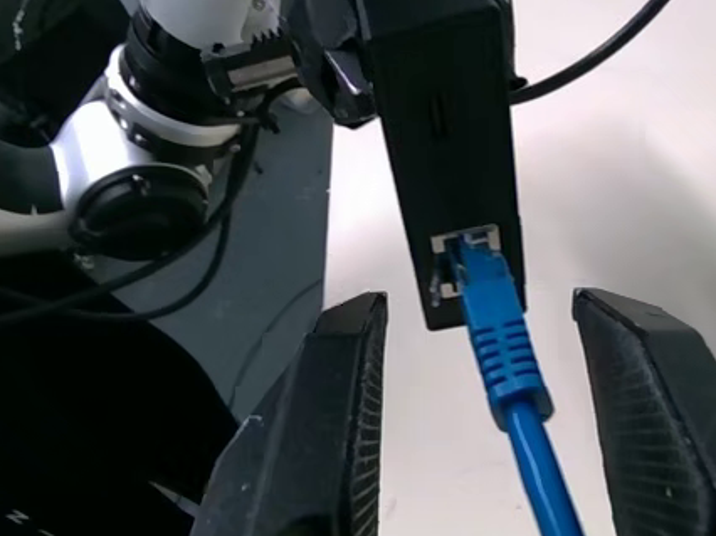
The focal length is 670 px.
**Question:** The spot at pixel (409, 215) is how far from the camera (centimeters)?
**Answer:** 12.9cm

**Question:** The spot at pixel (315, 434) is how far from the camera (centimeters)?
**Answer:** 6.5cm

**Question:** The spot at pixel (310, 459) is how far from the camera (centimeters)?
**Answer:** 6.2cm

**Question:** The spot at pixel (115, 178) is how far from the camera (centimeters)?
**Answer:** 30.3cm

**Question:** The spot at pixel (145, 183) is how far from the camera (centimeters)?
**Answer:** 30.5cm

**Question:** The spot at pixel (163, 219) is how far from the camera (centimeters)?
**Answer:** 31.5cm

